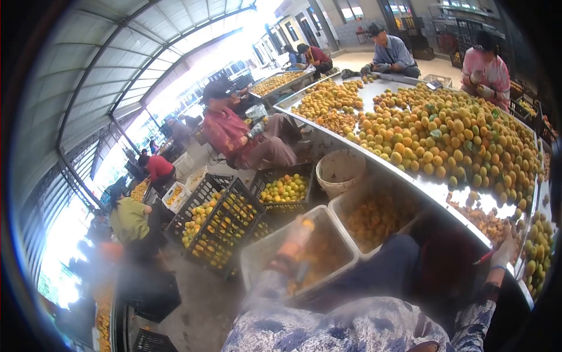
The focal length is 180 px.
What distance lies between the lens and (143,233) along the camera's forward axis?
1.142 meters

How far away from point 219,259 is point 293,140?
127.8cm

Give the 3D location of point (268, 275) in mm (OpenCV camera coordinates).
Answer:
(-47, 211, 368)

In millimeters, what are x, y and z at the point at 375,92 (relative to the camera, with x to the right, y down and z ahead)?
(754, -781, 1291)

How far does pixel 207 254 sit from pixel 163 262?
916 mm

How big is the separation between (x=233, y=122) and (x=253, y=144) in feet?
0.758

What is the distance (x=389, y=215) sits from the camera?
0.823 metres

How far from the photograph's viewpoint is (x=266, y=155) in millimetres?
1264

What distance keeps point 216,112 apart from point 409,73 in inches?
73.34

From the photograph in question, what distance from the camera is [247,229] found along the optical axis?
3.079ft

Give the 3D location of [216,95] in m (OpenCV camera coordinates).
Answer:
(-0.511, -0.615, 1.101)

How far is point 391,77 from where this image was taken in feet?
4.362

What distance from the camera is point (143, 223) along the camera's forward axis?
3.980 ft

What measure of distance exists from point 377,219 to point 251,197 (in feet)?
2.173

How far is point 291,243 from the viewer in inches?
18.36

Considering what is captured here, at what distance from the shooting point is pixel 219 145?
118.8 centimetres

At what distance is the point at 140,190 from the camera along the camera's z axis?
229.6 cm

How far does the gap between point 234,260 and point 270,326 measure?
0.758 m
